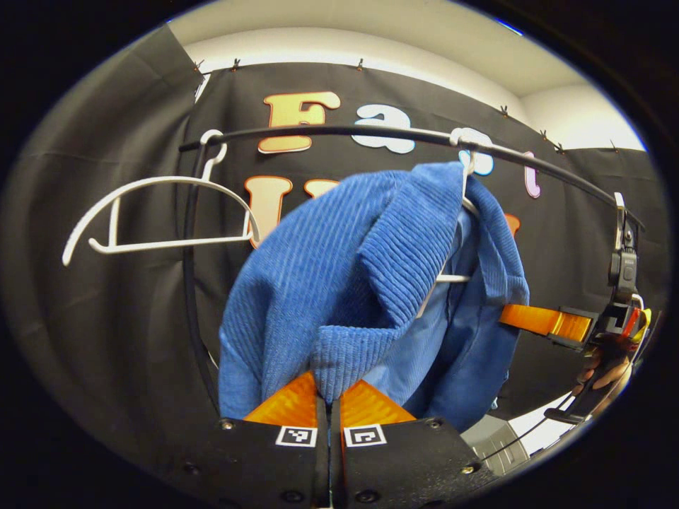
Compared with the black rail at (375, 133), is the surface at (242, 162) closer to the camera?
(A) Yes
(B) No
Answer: (B)
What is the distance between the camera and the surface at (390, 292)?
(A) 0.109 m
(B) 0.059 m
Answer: (A)
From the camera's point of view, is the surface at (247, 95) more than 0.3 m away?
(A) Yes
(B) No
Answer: (A)
